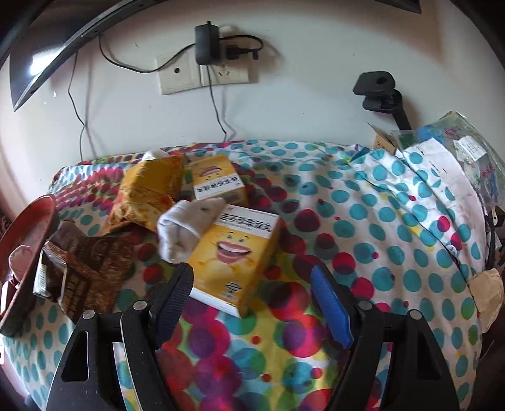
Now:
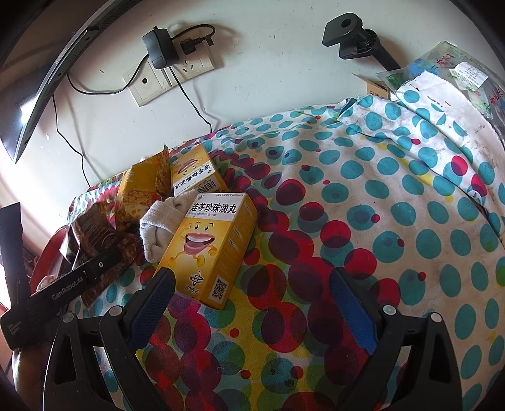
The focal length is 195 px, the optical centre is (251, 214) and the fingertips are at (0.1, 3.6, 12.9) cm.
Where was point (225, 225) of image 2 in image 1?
[261, 241]
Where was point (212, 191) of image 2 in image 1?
[236, 203]
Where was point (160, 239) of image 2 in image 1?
[183, 241]
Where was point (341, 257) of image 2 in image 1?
[348, 282]
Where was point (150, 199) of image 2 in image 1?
[159, 201]
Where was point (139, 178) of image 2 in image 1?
[152, 176]
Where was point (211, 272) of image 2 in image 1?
[249, 282]
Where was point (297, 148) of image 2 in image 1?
[314, 181]
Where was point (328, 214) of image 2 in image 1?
[338, 246]
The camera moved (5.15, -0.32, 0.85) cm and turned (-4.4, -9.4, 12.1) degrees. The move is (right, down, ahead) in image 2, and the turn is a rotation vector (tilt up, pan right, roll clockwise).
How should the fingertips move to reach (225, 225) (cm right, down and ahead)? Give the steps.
Match in image 1: (261, 241)
Lens distortion: small
With the camera's turn undone = (261, 241) rotated by (4.4, 9.4, -12.1) degrees = (297, 220)
Parallax in x = 297 - 225 = 72 px
Pixels from centre = 297 - 251 = 46 px
Depth = (focal length · move right - pixels from centre · move ahead) / parallax = (195 · 5.15 - 46 · 0.85) / 72 = (1004.25 - 39.1) / 72 = 965.15 / 72 = 13.4 cm
Right of the camera = (x - centre x) · depth / focal length = (225 - 251) · 13.4 / 195 = -1.8 cm
Down from the camera = (y - centre y) · depth / focal length = (225 - 214) · 13.4 / 195 = 0.8 cm
Offset = (right, down, depth) - fingertips = (-1.8, 0.8, 13.4) - (0.1, 3.6, 12.9) = (-1.9, -2.8, 0.5) cm
Would the fingertips close on that exact spot? no
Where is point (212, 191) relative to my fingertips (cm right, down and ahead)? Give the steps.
Match in image 1: (236, 203)
Lens distortion: small
With the camera's turn undone = (236, 203) rotated by (4.4, 9.4, -12.1) degrees = (264, 188)
Parallax in x = 264 - 212 = 52 px
Pixels from centre = 264 - 251 = 13 px
Depth = (focal length · move right - pixels from centre · move ahead) / parallax = (195 · 5.15 - 13 · 0.85) / 52 = (1004.25 - 11.05) / 52 = 993.2 / 52 = 19.1 cm
Right of the camera ≈ -3.9 cm
Down from the camera ≈ -2.4 cm
Offset = (right, down, depth) - fingertips = (-3.9, -2.4, 19.1) - (0.1, 3.6, 12.9) = (-4.0, -6.0, 6.2) cm
Would the fingertips close on that exact spot? no
